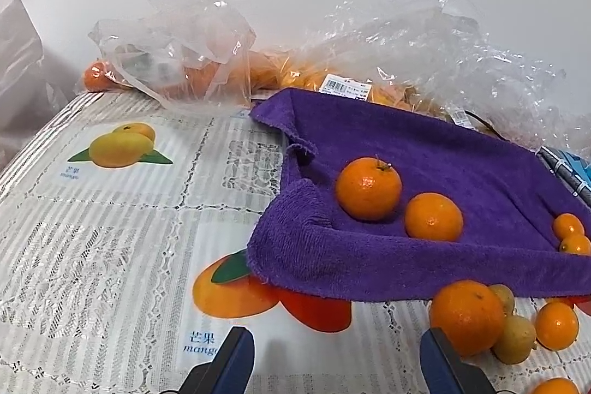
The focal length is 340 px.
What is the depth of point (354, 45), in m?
0.40
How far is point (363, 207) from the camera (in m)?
0.21
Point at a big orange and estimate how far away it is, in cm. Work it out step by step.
Pixel: (431, 217)
Endpoints: (404, 213), (463, 219)
Apparent size = √((463 - 404)² + (219 - 213)²) = 59 px
Physical size ≈ 3.9 cm
Depth = focal length · physical size / apparent size = 340 · 3.9 / 59 = 22.5 cm
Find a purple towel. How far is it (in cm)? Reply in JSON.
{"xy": [304, 246], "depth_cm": 15.4}
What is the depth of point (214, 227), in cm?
19.0
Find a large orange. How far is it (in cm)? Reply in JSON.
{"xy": [468, 311], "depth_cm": 15.7}
